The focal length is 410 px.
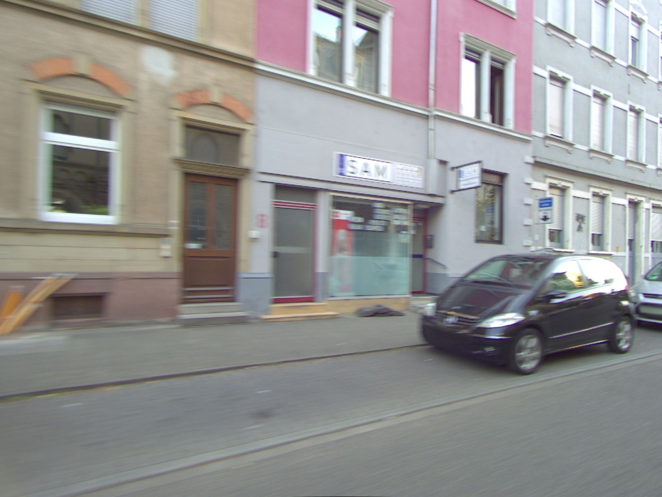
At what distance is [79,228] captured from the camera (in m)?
6.91

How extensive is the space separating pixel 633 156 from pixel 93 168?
1983 cm

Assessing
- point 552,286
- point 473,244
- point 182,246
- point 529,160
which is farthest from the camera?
point 529,160

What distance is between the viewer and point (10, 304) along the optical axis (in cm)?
646

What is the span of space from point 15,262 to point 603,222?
17.6 m

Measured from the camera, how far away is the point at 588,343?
685 centimetres

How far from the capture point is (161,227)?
7.49 m

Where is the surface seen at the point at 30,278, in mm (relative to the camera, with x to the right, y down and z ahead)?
(-4715, 461, 6570)

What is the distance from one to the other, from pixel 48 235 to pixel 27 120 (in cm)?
175

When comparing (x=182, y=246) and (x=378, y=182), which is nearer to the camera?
(x=182, y=246)

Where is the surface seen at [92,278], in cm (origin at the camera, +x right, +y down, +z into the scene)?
(-400, 49, 698)

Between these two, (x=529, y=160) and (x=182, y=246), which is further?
(x=529, y=160)

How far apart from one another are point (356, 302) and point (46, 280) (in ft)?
19.7

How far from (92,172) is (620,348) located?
506 inches

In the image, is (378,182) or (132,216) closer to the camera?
(132,216)

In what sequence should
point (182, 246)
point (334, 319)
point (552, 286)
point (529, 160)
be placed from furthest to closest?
point (529, 160), point (334, 319), point (182, 246), point (552, 286)

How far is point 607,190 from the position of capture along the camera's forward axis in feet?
49.9

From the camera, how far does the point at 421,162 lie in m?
10.6

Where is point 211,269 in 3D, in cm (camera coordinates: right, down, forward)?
(-237, 39, 817)

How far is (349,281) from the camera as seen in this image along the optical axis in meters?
9.70

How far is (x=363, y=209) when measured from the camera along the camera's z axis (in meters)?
14.4

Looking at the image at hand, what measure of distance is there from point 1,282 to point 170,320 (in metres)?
2.51

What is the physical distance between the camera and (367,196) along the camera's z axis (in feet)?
32.1
